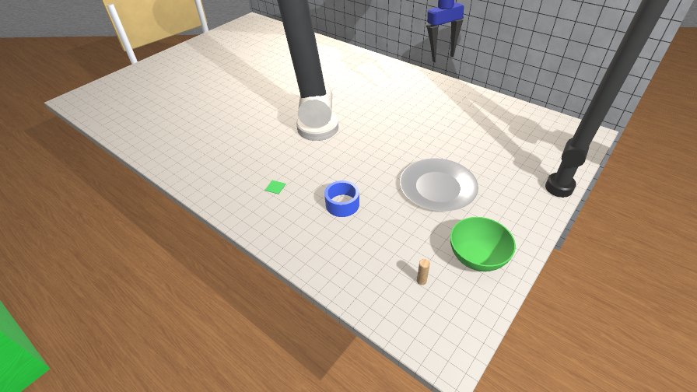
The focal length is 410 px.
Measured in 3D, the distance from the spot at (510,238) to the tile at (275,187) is 64.8 cm.
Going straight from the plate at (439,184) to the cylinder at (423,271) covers 34.6 cm.
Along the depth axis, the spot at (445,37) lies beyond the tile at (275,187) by 33.3 cm.
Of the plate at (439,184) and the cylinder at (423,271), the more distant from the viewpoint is the plate.
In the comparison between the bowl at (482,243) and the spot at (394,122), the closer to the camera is the bowl at (482,243).
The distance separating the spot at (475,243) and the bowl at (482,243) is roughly 1.7 cm.
